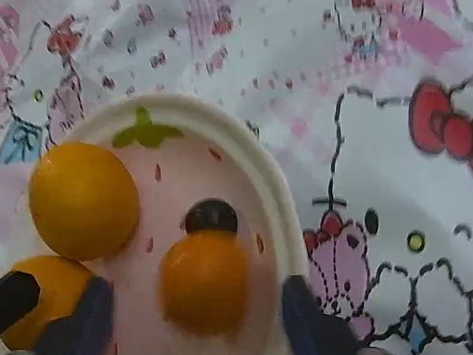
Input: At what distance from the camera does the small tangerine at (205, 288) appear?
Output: Relative to the camera, the small tangerine at (205, 288) sits at a depth of 5.7 inches.
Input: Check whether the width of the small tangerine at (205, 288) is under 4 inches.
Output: Yes
